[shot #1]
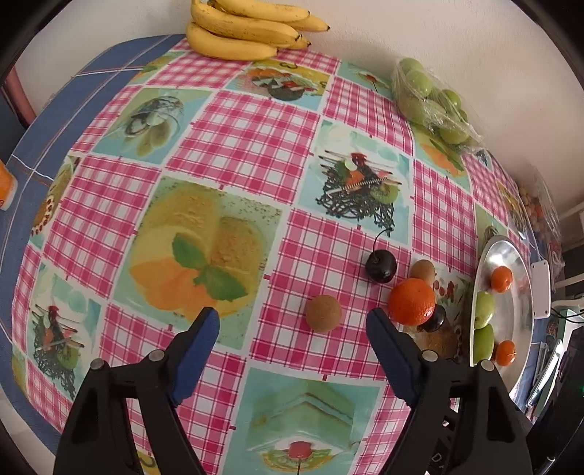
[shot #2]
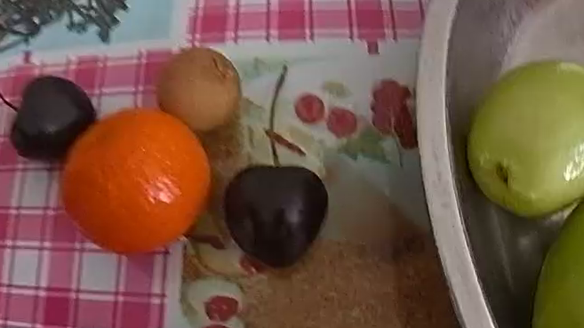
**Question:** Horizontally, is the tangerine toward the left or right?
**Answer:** left

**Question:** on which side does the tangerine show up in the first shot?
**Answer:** right

